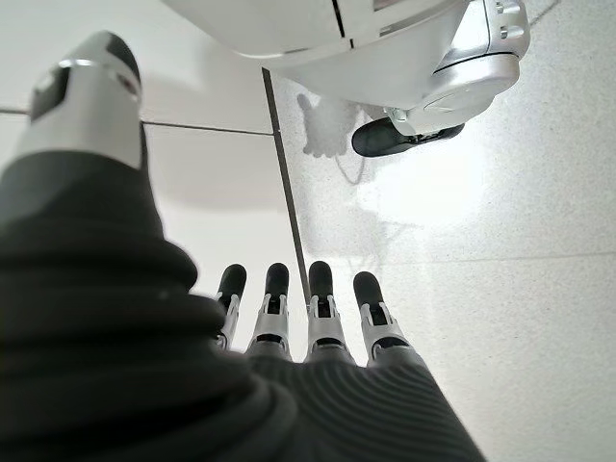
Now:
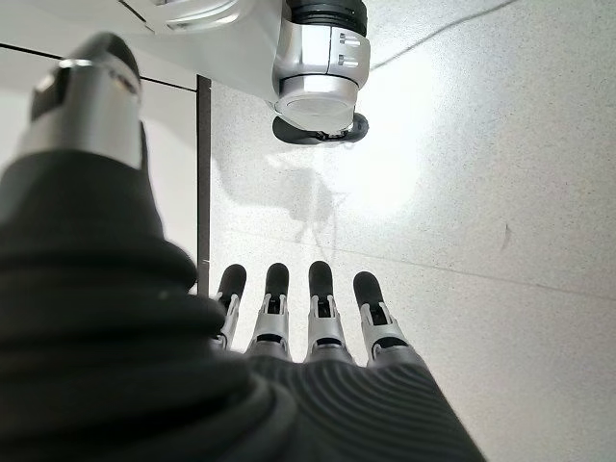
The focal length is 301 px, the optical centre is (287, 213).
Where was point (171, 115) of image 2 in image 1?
[261, 162]
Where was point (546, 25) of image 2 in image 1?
out of view
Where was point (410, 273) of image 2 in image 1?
[567, 269]
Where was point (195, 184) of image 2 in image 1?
[290, 225]
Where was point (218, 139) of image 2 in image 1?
[297, 176]
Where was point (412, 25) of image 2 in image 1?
out of view
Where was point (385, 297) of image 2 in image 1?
[541, 306]
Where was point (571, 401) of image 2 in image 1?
out of view
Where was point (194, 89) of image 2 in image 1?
[272, 133]
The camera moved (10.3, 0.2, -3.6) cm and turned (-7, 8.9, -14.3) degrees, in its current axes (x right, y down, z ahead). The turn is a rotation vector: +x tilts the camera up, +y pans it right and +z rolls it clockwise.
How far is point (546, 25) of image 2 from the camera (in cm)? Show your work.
Match in image 1: out of view, so can't triangulate
Depth ≈ 51.0 cm
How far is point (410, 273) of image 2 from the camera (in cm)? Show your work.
Match in image 1: (567, 269)
Lens distortion: too large to triangulate
Depth ≈ 67.5 cm
